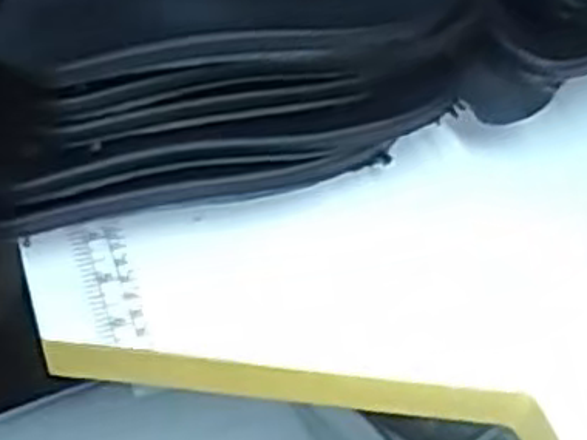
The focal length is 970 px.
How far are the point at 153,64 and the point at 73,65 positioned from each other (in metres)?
0.04

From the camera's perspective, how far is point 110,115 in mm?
457

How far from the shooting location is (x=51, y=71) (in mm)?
441

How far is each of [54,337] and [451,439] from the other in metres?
0.64

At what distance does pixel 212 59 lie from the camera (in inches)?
17.93

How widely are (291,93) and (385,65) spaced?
0.05 meters

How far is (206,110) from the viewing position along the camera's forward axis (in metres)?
0.47

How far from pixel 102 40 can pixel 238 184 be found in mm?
97

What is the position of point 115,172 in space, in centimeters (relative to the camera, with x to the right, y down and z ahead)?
(-8.7, -2.3, 46.9)

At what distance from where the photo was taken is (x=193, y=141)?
47.3 centimetres

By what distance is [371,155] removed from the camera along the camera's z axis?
1.631ft

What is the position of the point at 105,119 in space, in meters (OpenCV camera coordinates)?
(-0.090, -0.048, 0.458)

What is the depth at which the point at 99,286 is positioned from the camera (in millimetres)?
473

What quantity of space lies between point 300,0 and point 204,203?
11.0 cm

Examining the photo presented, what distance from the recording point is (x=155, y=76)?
0.45m

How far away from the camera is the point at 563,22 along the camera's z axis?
500 mm

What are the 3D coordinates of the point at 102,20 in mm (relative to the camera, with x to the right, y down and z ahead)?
(-90, -94, 449)

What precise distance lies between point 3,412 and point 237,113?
226 millimetres
